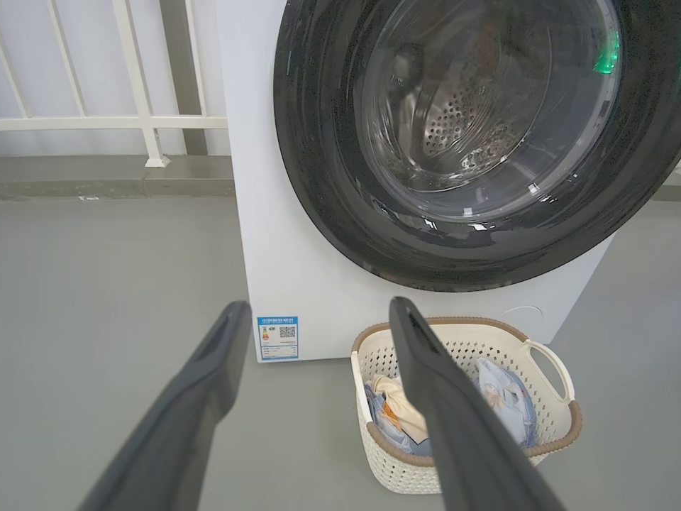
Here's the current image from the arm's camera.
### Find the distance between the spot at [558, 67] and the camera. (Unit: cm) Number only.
41.0

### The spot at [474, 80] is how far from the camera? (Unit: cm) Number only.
42.8

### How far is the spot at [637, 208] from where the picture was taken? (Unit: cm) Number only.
42.3

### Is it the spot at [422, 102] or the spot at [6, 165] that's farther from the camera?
spot at [6, 165]

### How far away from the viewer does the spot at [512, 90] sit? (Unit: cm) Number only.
43.7

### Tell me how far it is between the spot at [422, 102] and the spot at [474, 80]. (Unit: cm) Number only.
6.9

